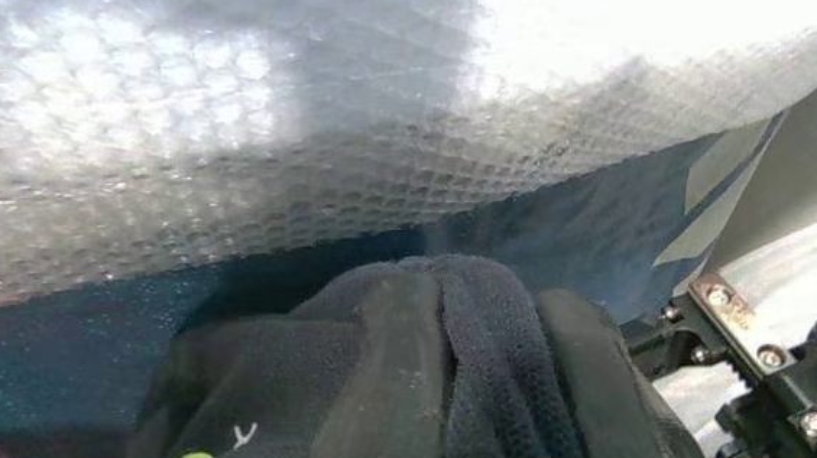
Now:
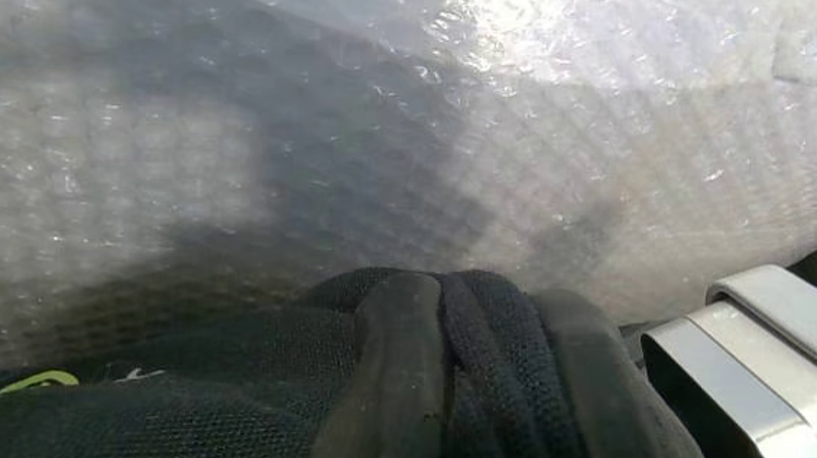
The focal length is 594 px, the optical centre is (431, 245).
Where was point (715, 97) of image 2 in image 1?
out of view
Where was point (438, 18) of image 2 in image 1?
out of view
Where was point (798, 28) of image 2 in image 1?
out of view
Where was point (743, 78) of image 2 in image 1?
out of view
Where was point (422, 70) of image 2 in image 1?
out of view
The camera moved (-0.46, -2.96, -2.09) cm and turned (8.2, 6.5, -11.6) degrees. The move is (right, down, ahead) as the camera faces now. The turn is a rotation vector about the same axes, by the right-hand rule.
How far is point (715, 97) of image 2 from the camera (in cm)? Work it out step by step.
Match in image 1: out of view, so can't triangulate
Estimated depth: about 16.4 cm
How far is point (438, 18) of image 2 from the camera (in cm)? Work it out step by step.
Match in image 1: out of view, so can't triangulate
Estimated depth: about 12.2 cm
